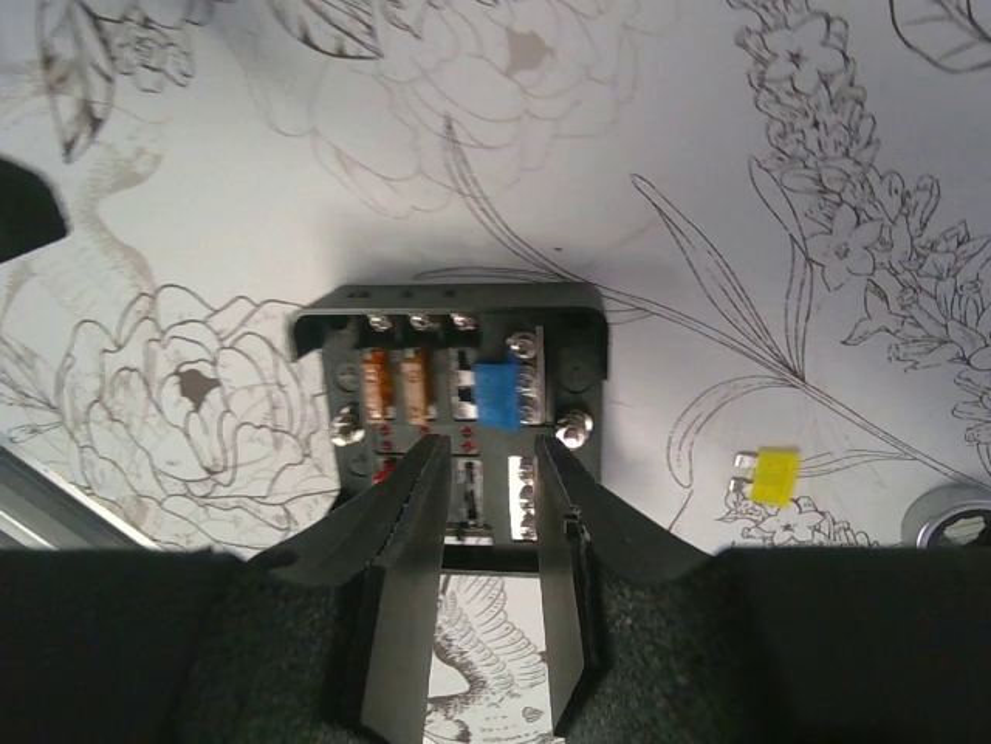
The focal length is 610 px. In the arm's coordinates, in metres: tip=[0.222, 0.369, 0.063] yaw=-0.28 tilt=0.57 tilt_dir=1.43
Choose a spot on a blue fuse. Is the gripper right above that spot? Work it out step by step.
Blue fuse: at (497, 399)
Where the gripper would land: (488, 413)
Error right in the image ≈ 0.003 m
Error up in the image ≈ 0.004 m
Image right, in the arm's axes = (cos(yaw), sin(yaw)) = (cos(-0.28), sin(-0.28)) = (0.961, -0.276)
Image up, in the arm's axes = (-sin(yaw), cos(yaw)) = (0.276, 0.961)
Move = error right * image right + error up * image up = 0.003 * (0.961, -0.276) + 0.004 * (0.276, 0.961) = (0.004, 0.003) m
New position = tip + move = (0.222, 0.369) + (0.004, 0.003) = (0.226, 0.372) m
Length of the move = sqrt(0.004^2 + 0.003^2) = 0.005 m
Lined up (within 0.02 m)? 0.005 < 0.02, so yes
